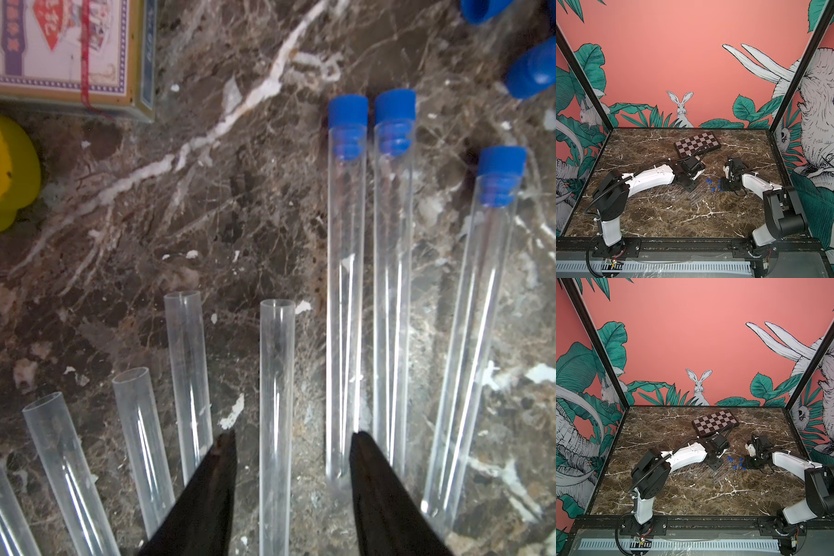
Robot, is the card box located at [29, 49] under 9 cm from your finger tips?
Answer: No.
